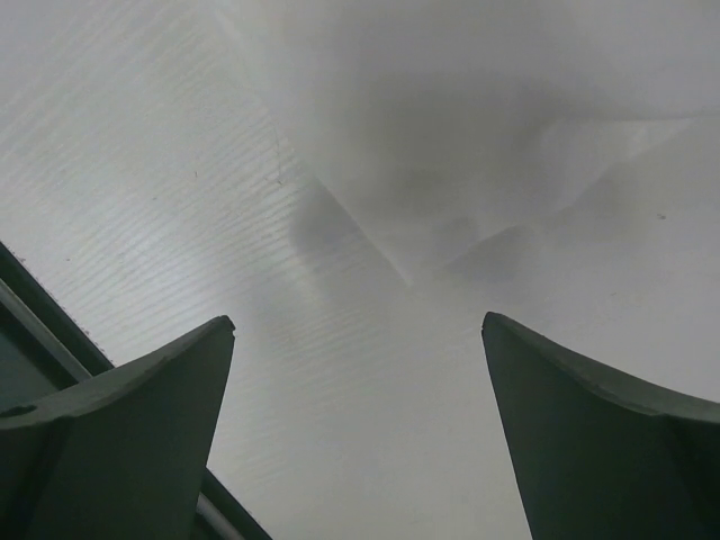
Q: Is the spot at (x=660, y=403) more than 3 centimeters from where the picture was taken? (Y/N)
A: Y
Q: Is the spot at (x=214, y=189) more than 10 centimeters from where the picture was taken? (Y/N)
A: Y
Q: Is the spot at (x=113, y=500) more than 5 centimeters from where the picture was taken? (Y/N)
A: Y
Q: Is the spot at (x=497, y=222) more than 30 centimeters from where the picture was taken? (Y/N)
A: N
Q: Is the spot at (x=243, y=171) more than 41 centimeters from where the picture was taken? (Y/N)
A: N
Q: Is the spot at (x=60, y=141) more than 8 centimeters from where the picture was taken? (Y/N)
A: Y
